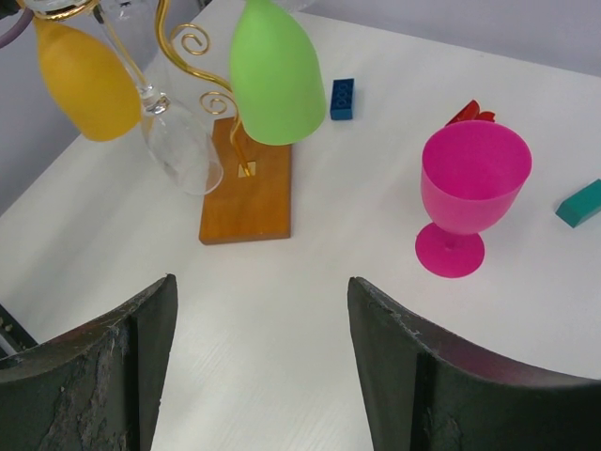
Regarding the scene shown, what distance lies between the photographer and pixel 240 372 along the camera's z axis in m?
0.450

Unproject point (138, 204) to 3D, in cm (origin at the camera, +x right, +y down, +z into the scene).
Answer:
(-24.6, -3.2, 59.9)

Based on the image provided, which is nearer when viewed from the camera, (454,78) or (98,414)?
(98,414)

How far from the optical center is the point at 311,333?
459 mm

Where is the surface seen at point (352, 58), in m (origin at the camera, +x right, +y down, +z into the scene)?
(0.084, -0.271, 0.669)

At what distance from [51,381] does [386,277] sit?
0.441 meters

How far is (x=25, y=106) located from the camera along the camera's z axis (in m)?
0.669

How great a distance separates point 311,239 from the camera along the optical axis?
0.518 meters

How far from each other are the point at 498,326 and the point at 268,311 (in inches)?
9.75

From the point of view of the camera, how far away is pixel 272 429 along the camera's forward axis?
416mm

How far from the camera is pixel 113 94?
37.1 cm

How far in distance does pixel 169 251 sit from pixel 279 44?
0.339 m

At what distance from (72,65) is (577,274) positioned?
0.539 meters

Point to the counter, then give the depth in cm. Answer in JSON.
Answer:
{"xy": [531, 311], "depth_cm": 43.3}

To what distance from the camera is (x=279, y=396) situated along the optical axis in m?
0.432

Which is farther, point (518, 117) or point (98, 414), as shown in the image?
point (518, 117)

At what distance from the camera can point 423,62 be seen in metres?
0.633

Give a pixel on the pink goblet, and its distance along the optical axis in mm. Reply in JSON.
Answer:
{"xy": [473, 179], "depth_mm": 392}

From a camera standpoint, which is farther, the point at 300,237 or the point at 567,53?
the point at 567,53
